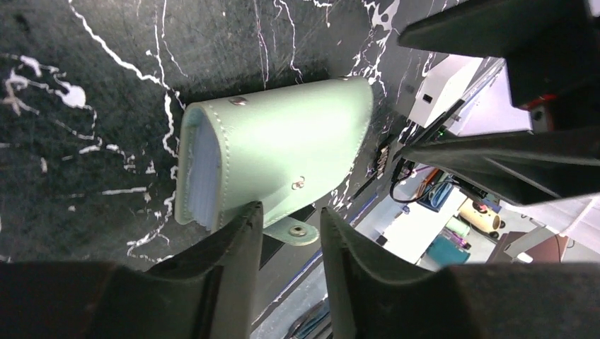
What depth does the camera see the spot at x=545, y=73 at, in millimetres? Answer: I'd say 175 mm.
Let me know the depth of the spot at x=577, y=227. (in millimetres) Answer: 397 mm or so.
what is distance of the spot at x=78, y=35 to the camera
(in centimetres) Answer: Its depth is about 7.8 cm.
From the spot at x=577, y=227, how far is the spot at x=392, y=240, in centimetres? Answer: That's roughly 64.5 cm.
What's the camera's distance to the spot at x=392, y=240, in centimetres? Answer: Around 102.1 cm.
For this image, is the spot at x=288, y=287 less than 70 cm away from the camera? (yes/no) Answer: yes
